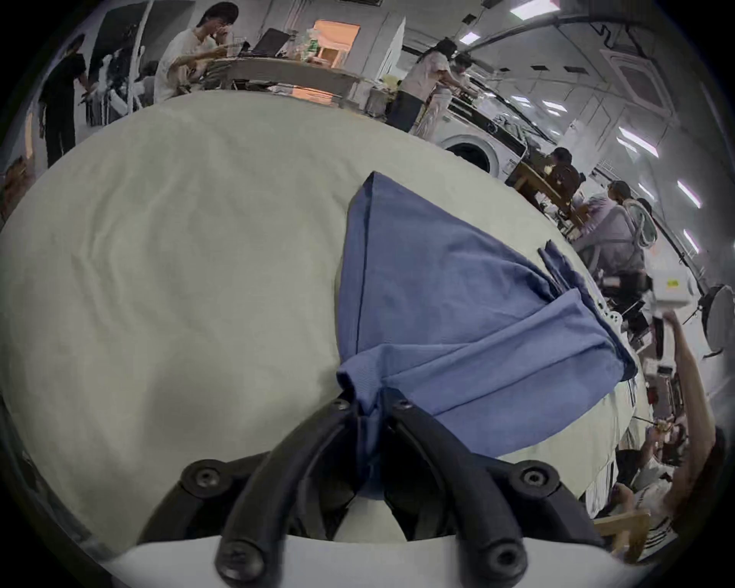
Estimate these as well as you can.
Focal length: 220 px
Query: How far from the camera would you say the surface at (x=432, y=122) is? Use cm. Number only.
Result: 98.9
Query: For this image, determine the depth of the surface at (x=520, y=166). Use cm. Number only.
Result: 103.6
Query: Which one is more distant from the lens: the surface at (x=483, y=162) or the surface at (x=355, y=119)?
Result: surface at (x=483, y=162)
Query: Depth ordering question: the surface at (x=503, y=160) in front of the surface at (x=404, y=111) relative to the camera? Write 1 for yes and 0 for no.
Result: 1
Query: Give me the depth of the surface at (x=409, y=122). Use cm. Number only.
Result: 174.3
Query: Estimate the distance that separates the surface at (x=409, y=122) and the surface at (x=404, y=111). Use cm. Number only.
Result: 13.1
Query: How far is it from the surface at (x=503, y=160) over to the surface at (x=355, y=119)? Use cm. Number only.
Result: 103.9
